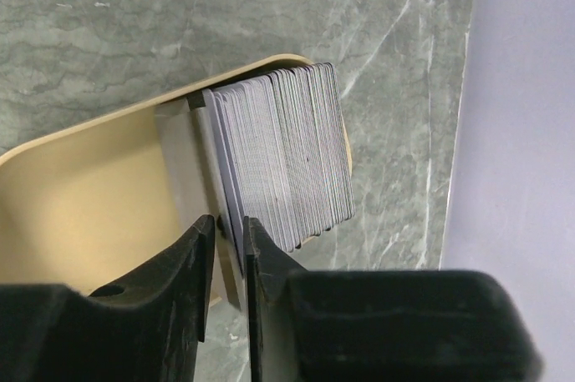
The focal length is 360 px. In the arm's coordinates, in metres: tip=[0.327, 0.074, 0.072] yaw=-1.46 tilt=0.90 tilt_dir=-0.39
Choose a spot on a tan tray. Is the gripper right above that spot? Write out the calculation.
Tan tray: pixel (69, 217)
Going straight down, the gripper lands at: (213, 219)
Offset right in the image ≈ -0.054 m
Offset up in the image ≈ -0.003 m
Image right, in the arm's axes = (cos(yaw), sin(yaw)) = (cos(-1.46), sin(-1.46)) = (0.111, -0.994)
Image up, in the arm's axes = (-sin(yaw), cos(yaw)) = (0.994, 0.111)
Move = offset right * image right + offset up * image up = -0.054 * (0.111, -0.994) + (-0.003) * (0.994, 0.111) = (-0.009, 0.053) m
Goal = tip + move = (0.327, 0.074) + (-0.009, 0.053) = (0.318, 0.127) m
Length of the move = sqrt((-0.009)^2 + 0.053^2) = 0.054 m
Lined up (within 0.02 m)? 0.054 >= 0.02, so no
